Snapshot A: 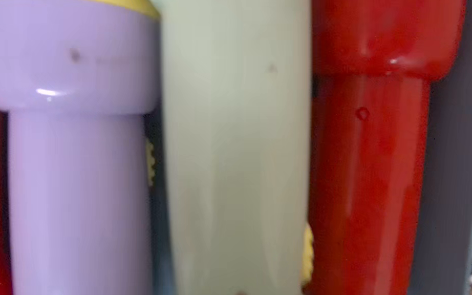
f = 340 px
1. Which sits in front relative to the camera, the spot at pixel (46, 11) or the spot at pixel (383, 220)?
The spot at pixel (46, 11).
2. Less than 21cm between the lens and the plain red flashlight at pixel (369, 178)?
Yes.
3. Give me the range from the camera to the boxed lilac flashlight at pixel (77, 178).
8.6cm.
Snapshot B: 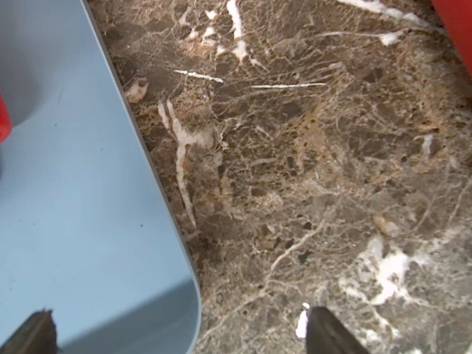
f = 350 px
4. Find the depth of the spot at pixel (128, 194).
19.9cm.
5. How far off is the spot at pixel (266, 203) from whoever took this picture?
19.6cm.
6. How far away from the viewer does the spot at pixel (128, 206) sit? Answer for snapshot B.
19.8cm.
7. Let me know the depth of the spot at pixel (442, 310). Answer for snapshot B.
18.7cm.
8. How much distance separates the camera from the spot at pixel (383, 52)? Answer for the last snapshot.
19.9cm.
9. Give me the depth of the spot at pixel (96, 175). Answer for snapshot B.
20.1cm.
